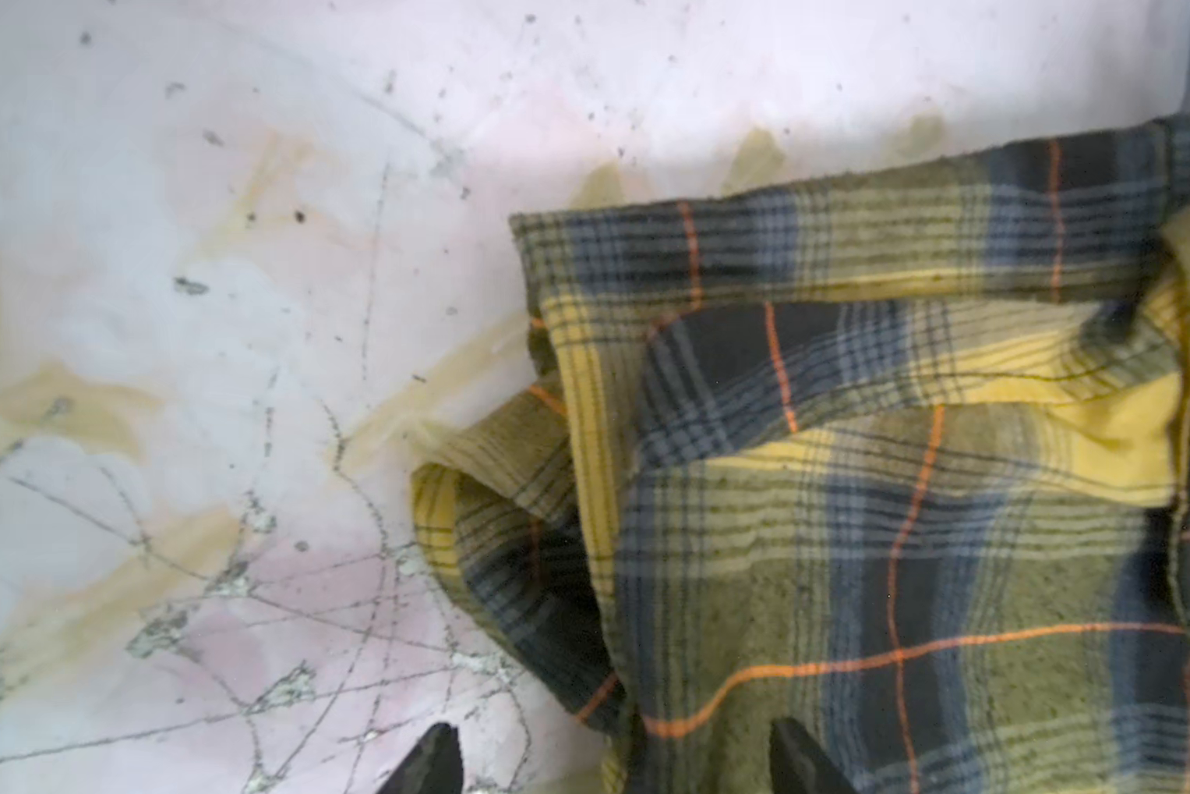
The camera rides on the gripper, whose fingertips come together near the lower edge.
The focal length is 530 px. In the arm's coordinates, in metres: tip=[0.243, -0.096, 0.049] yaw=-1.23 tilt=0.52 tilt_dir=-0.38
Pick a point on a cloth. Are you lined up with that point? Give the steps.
Cloth: pixel (919, 469)
Going straight down, the gripper lands at: (587, 700)
Gap right in the picture ~ 0.077 m
Gap up in the picture ~ 0.044 m
Picture right, in the arm's axes = (cos(yaw), sin(yaw)) = (cos(-1.23), sin(-1.23)) = (0.334, -0.942)
Picture up, in the arm's axes = (-sin(yaw), cos(yaw)) = (0.942, 0.334)
Move = gap right * picture right + gap up * picture up = 0.077 * (0.334, -0.942) + 0.044 * (0.942, 0.334) = (0.067, -0.058) m
Target = tip + move = (0.243, -0.096) + (0.067, -0.058) = (0.310, -0.154) m
Length of the move = sqrt(0.067**2 + (-0.058)**2) = 0.089 m
Lined up (within 0.02 m)? 0.089 >= 0.02, so no
